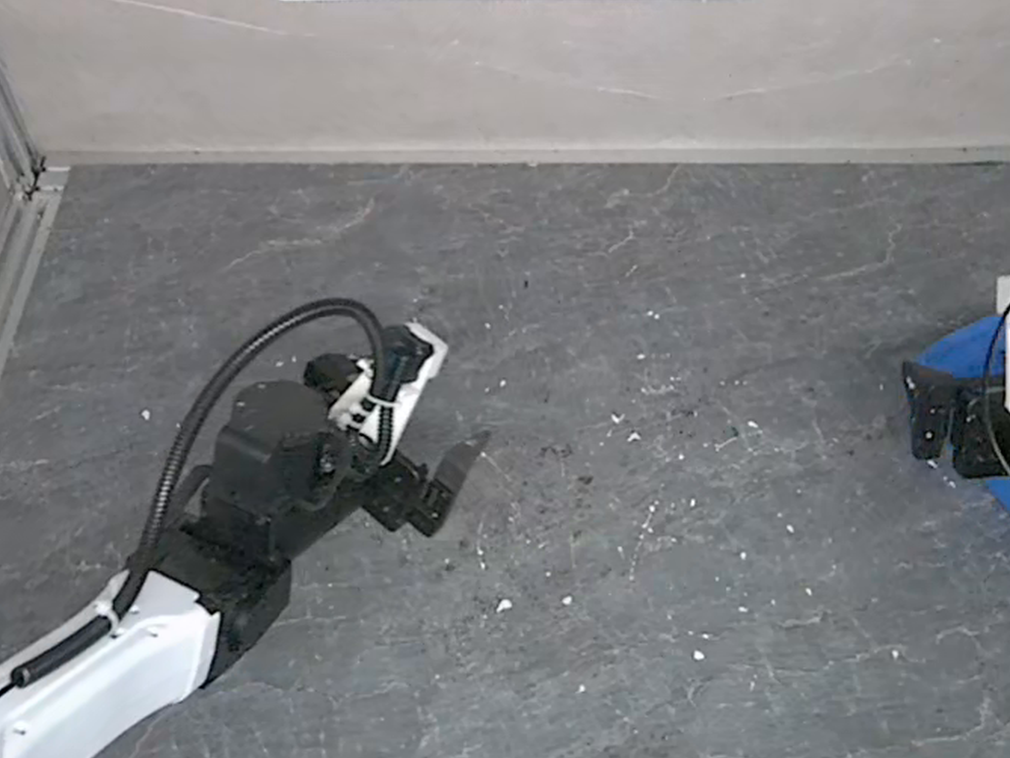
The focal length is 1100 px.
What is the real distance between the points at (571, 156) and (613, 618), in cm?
54.0
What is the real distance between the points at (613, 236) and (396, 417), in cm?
49.3
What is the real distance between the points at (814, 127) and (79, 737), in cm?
98.4
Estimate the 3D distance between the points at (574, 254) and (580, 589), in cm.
36.3
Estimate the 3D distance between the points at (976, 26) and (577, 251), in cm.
47.3
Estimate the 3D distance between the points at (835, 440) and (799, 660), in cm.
21.3
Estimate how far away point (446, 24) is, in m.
1.15
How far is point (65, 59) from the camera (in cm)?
116.5
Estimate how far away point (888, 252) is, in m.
1.16
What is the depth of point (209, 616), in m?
0.60
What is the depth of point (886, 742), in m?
0.84
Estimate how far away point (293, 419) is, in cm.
65.7
